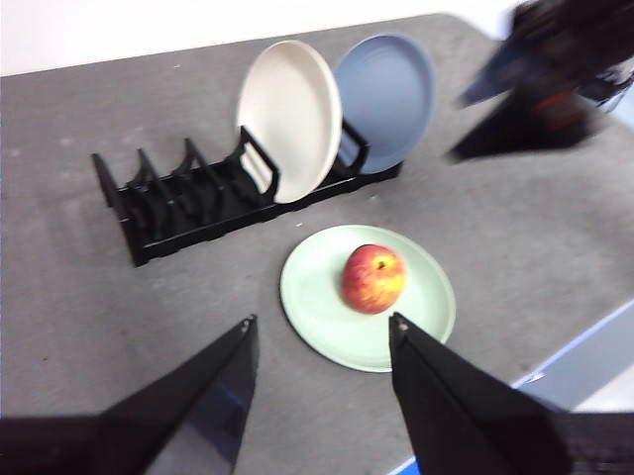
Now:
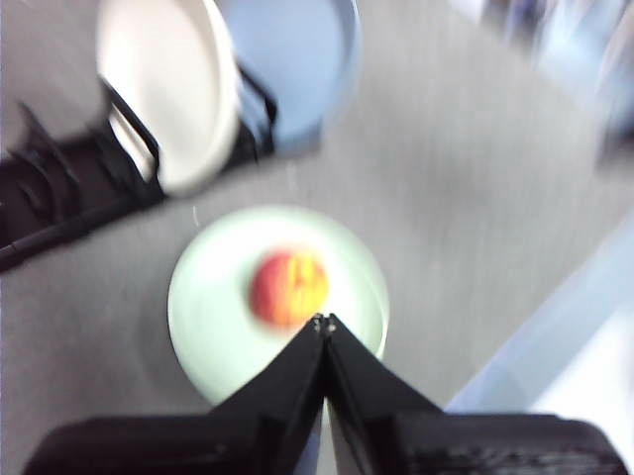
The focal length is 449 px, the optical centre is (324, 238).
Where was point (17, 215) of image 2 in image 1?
[177, 217]
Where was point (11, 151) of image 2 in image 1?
[173, 172]
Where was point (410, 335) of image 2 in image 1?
[473, 328]
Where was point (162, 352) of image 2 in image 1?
[275, 320]
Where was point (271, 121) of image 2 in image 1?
[362, 154]
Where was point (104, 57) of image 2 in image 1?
[241, 108]
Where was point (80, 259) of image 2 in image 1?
[218, 251]
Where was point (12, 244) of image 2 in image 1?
[174, 236]
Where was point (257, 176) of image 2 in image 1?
[348, 198]
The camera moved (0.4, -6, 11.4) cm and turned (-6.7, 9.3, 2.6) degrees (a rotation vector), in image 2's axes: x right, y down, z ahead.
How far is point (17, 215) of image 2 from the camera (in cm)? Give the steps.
Same point in image 1: (177, 217)
Lens distortion: small
Without the rotation = (177, 217) rotated by (6.7, -9.3, -2.6) degrees = (86, 169)
Shift in x = 86 - 17 = 69 px
Pixels from centre = 86 - 324 = -238 px
Depth = (focal length * move right - pixels from centre * move ahead) / shift = (449 * 0.4 - (-238) * 11.4) / 69 = (179.6 - (-2713.2)) / 69 = 2892.8 / 69 = 41.9 cm
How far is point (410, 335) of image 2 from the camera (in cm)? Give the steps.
Same point in image 1: (473, 328)
Lens distortion: small
Without the rotation = (473, 328) rotated by (6.7, -9.3, -2.6) degrees = (396, 267)
Shift in y = 267 - 335 = -68 px
Pixels from centre = 267 - 238 = 29 px
Depth = (focal length * move down - pixels from centre * move ahead) / shift = (449 * (-6) - 29 * 11.4) / (-68) = (-2694 - 330.6) / (-68) = -3024.6 / (-68) = 44.5 cm
